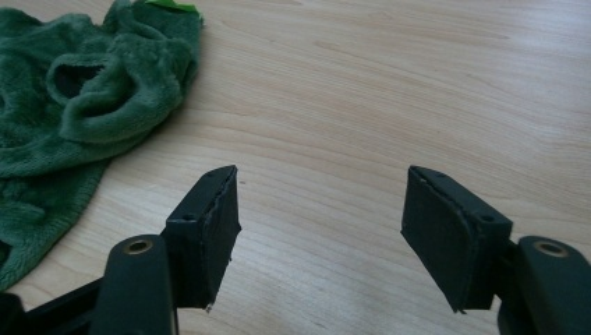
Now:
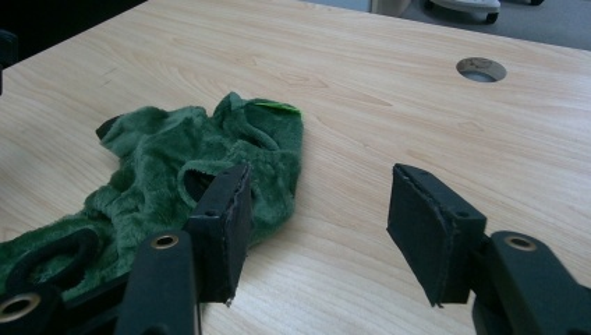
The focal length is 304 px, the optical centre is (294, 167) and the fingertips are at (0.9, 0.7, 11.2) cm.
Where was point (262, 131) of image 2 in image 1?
[149, 26]
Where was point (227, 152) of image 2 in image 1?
[108, 49]
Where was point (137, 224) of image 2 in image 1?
out of view
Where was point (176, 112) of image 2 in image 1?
[52, 22]
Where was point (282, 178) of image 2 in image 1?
[164, 59]
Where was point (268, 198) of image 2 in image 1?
[148, 82]
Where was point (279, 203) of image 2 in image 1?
[159, 83]
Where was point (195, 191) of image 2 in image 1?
[68, 89]
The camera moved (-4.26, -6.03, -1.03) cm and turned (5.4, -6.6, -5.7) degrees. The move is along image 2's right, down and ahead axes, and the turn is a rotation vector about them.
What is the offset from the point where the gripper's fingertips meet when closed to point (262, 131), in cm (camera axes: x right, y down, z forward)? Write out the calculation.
Same point in image 1: (149, 26)
Lens distortion: small
Corrected for the turn = (149, 26) rotated by (-5.4, 6.6, 5.7) degrees = (206, 54)
Disparity in y = 54 − 131 = -77 px
Pixels from centre = 54 − 167 = -113 px
Depth = (focal length × move down − pixels from centre × move ahead) ÷ disparity = (304 × (-6.03) − (-113) × (-1.03)) ÷ (-77) = (-1833.12 − 116.39) ÷ (-77) = -1949.51 ÷ (-77) = 25.3 cm
Right of the camera = (x − centre x) × depth ÷ focal length = (262 − 294) × 25.3 ÷ 304 = -2.7 cm
Down from the camera = (y − centre y) × depth ÷ focal length = (131 − 167) × 25.3 ÷ 304 = -3.0 cm
From the fingertips = (right, down, depth) − fingertips = (-2.7, -3.0, 25.3) − (0.9, 0.7, 11.2) = (-3.6, -3.7, 14.1) cm
Between the fingers? no
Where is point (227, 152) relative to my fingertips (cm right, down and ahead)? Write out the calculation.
Same point in image 1: (108, 49)
Lens distortion: small
Corrected for the turn = (108, 49) rotated by (-5.4, 6.6, 5.7) degrees = (168, 72)
Disparity in y = 72 − 152 = -80 px
Pixels from centre = 72 − 167 = -95 px
Depth = (focal length × move down − pixels from centre × move ahead) ÷ disparity = (304 × (-6.03) − (-95) × (-1.03)) ÷ (-80) = (-1833.12 − 97.85) ÷ (-80) = -1930.97 ÷ (-80) = 24.1 cm
Right of the camera = (x − centre x) × depth ÷ focal length = (227 − 294) × 24.1 ÷ 304 = -5.3 cm
Down from the camera = (y − centre y) × depth ÷ focal length = (152 − 167) × 24.1 ÷ 304 = -1.2 cm
From the fingertips = (right, down, depth) − fingertips = (-5.3, -1.2, 24.1) − (0.9, 0.7, 11.2) = (-6.2, -1.9, 12.9) cm
Between the fingers? no
